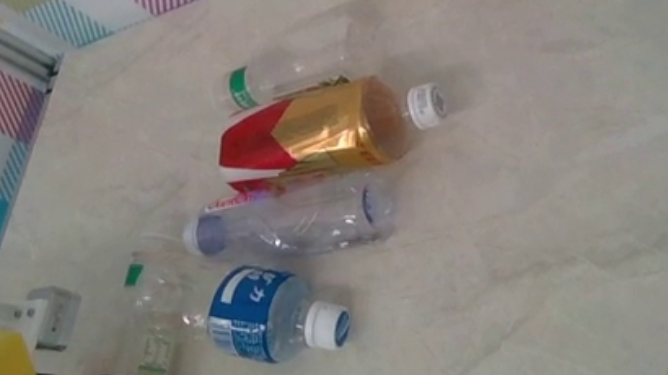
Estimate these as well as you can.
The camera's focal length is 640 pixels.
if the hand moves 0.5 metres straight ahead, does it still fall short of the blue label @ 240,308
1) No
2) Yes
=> 1
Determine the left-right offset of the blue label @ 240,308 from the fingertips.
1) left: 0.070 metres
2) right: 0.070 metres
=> 1
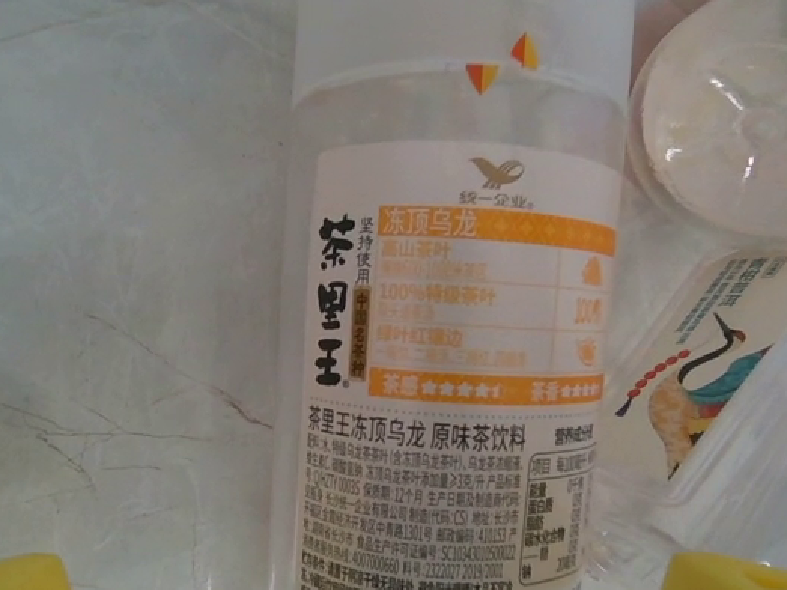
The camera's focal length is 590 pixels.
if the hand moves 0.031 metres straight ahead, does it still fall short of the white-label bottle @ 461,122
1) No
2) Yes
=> 1
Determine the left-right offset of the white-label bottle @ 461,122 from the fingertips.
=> right: 0.013 metres
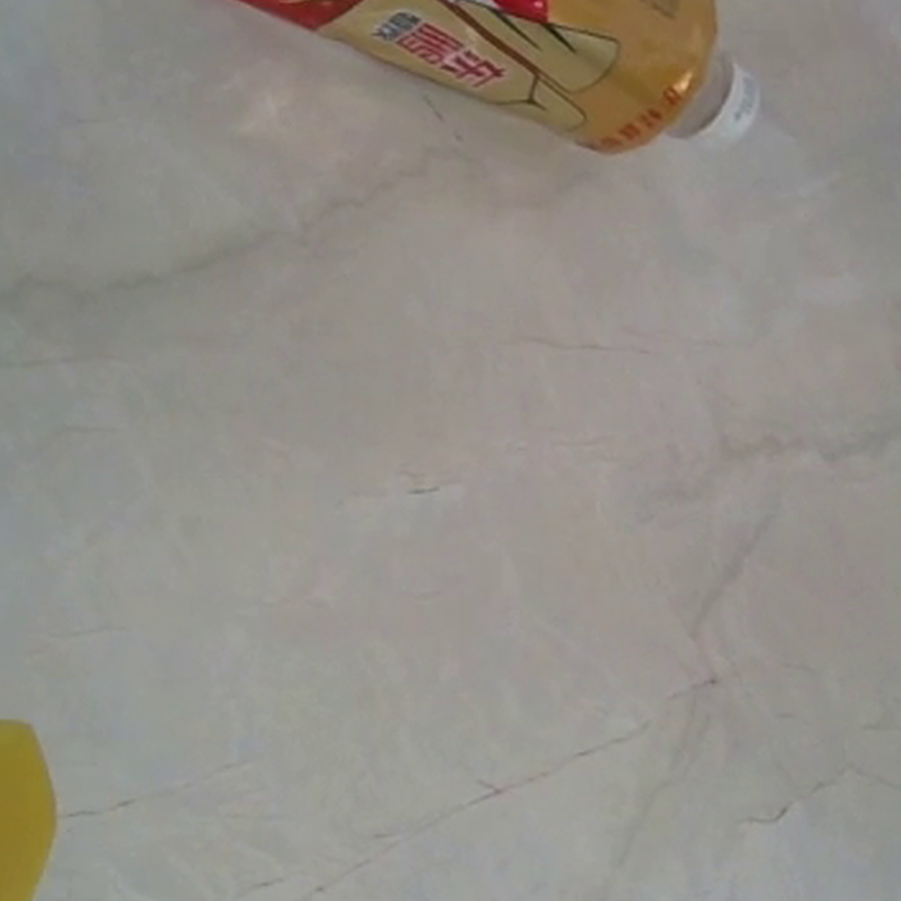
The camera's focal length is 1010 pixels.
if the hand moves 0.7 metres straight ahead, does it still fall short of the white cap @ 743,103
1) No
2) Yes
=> 1
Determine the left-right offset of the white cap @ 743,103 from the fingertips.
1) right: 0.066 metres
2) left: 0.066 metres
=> 1
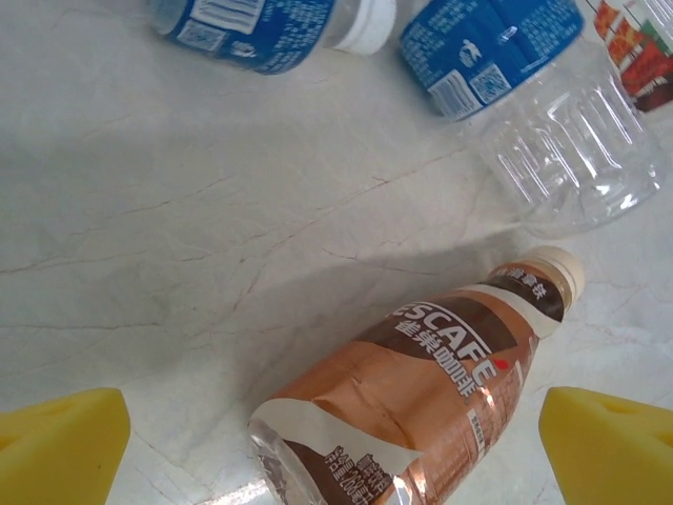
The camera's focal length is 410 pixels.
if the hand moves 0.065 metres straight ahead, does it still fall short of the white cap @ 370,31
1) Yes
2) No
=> 1
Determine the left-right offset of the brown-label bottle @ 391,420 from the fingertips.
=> right: 0.017 metres
